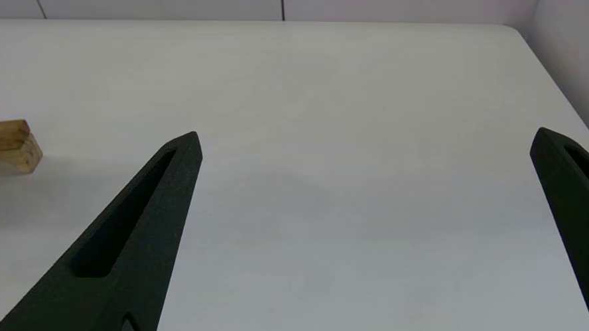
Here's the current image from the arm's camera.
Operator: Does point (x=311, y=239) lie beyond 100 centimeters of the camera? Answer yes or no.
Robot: no
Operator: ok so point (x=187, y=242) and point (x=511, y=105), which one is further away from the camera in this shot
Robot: point (x=511, y=105)
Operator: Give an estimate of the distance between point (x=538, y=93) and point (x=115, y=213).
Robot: around 61.3 centimeters
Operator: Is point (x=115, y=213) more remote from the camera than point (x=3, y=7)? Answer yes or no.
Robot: no
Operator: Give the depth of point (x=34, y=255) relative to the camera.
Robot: around 37.4 centimeters
